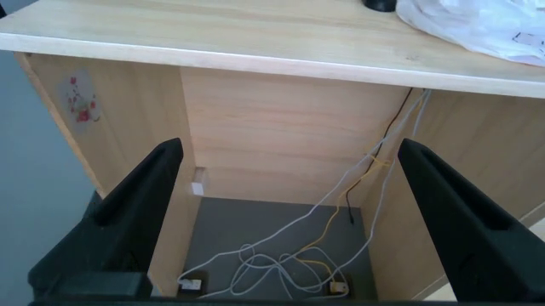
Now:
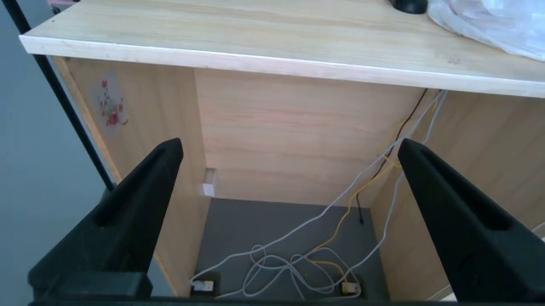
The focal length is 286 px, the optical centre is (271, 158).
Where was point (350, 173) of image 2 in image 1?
[339, 173]
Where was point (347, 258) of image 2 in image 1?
[335, 258]
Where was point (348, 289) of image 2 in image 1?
[336, 288]
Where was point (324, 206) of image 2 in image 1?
[312, 206]
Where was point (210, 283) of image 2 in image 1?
[198, 282]
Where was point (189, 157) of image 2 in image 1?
hidden
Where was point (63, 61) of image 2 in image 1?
[24, 57]
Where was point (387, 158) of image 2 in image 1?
[374, 158]
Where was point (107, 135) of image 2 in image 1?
[77, 132]
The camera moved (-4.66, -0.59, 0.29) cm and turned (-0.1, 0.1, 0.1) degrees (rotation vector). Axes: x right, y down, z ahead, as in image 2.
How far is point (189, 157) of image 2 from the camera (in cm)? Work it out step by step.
In image 1: hidden, so can't triangulate
Estimated depth: about 86.8 cm
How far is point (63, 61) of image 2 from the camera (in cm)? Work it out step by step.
In image 1: (24, 57)
Lens distortion: small
Without the rotation = (24, 57) rotated by (0.1, -0.1, -0.1) degrees = (23, 57)
Disparity in x = 23 - 63 = -40 px
Pixels from centre = 23 - 271 = -248 px
Depth = (focal length * move right - pixels from centre * move ahead) / disparity = (286 * (-4.66) - (-248) * 0.29) / (-40) = (-1332.76 - (-71.92)) / (-40) = -1260.84 / (-40) = 31.5 cm
